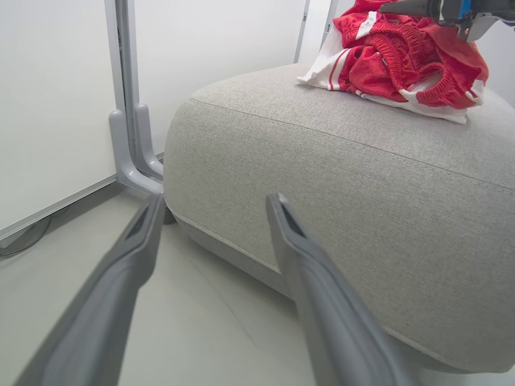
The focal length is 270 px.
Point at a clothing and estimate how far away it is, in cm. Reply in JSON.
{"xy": [395, 63], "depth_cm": 33.2}
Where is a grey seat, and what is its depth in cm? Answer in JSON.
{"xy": [367, 185], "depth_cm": 29.9}
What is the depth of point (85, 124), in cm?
58.5
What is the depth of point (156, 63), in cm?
69.5
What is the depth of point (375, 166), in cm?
29.6
